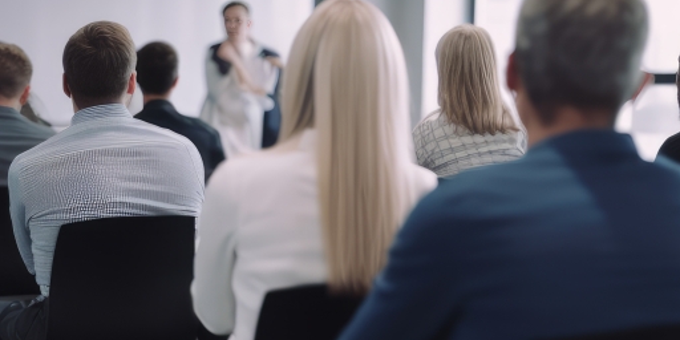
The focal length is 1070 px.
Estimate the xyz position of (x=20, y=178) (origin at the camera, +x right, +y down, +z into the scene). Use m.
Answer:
(-0.74, 0.02, 2.65)

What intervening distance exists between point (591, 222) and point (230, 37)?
6245 millimetres

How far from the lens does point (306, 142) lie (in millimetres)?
1711

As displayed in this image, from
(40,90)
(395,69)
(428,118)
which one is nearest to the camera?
(395,69)

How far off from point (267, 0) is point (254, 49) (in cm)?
73

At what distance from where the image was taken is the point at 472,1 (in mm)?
8520

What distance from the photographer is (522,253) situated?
3.68 feet

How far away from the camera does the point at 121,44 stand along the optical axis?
109 inches

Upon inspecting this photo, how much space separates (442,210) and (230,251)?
26.6 inches

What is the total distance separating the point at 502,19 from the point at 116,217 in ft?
20.7

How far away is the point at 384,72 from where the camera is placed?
170 centimetres

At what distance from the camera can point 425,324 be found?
1184 millimetres

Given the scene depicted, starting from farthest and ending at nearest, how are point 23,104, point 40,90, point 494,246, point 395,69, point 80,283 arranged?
point 40,90 > point 23,104 > point 80,283 > point 395,69 > point 494,246

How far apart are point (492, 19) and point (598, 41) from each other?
7.41 m

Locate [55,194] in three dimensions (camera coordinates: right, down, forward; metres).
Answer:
(-0.65, 0.06, 2.61)

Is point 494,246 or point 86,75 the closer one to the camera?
point 494,246

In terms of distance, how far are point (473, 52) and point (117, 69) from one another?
91 cm

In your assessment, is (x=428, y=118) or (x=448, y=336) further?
(x=428, y=118)

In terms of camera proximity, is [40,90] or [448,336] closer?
[448,336]

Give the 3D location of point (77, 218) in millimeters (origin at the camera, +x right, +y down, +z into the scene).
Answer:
(-605, 113, 2620)

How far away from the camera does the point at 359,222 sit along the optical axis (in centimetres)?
164

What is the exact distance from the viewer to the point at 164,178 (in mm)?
2682

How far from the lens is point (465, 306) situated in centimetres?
116
